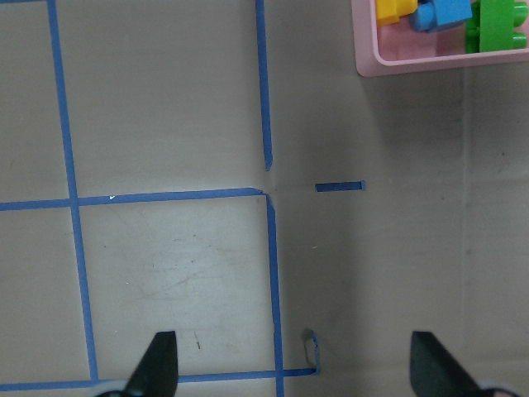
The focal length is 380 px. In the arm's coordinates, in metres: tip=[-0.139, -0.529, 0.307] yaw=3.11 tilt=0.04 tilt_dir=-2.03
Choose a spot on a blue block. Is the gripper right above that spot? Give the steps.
Blue block: at (434, 16)
Going straight down, the gripper lands at: (274, 226)
Error right in the picture: about 0.178 m
Error up in the picture: about 0.232 m
Picture right, in the arm's axes = (cos(yaw), sin(yaw)) = (cos(3.11), sin(3.11)) = (-1.000, 0.032)
Picture up, in the arm's axes = (-sin(yaw), cos(yaw)) = (-0.032, -1.000)
Move = error right * picture right + error up * picture up = 0.178 * (-1.000, 0.032) + 0.232 * (-0.032, -1.000) = (-0.185, -0.226) m
Goal = tip + move = (-0.139, -0.529) + (-0.185, -0.226) = (-0.324, -0.755) m
Length of the move = sqrt((-0.185)^2 + (-0.226)^2) = 0.292 m
Lined up (within 0.02 m)? 0.292 >= 0.02, so no
